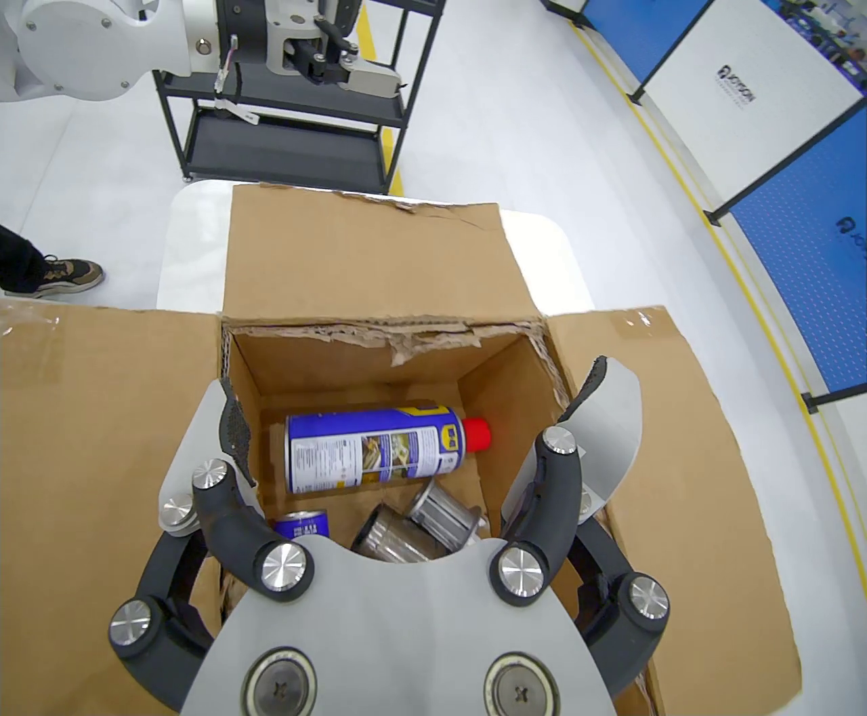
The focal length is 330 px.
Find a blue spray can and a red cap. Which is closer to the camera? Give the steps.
Blue spray can: pixel (370, 448), depth ≈ 27.6 cm
Red cap: pixel (475, 433), depth ≈ 32.5 cm
Compare the depths: 27.6 < 32.5
Closer to the camera: blue spray can
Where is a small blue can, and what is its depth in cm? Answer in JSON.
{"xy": [300, 523], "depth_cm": 26.3}
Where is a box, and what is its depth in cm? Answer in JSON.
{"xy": [365, 249], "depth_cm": 24.2}
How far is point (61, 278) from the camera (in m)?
0.959
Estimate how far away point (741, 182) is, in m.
2.008
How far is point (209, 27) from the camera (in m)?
0.236
